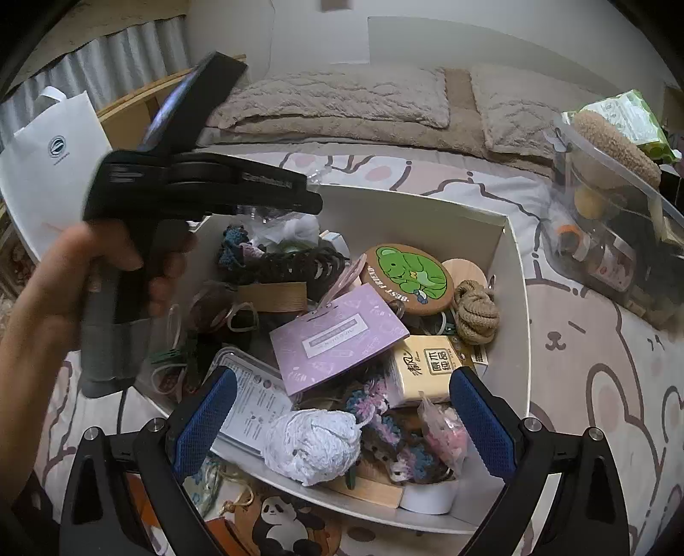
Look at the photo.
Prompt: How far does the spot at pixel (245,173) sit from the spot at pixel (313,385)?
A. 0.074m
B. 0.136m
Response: B

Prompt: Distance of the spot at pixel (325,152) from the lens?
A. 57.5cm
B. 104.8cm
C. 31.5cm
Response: A

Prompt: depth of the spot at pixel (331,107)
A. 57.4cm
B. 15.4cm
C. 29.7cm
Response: A

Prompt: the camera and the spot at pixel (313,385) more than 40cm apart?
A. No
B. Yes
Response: A

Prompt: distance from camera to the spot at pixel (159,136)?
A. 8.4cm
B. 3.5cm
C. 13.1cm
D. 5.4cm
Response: A

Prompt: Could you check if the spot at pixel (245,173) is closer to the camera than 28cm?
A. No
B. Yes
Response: B

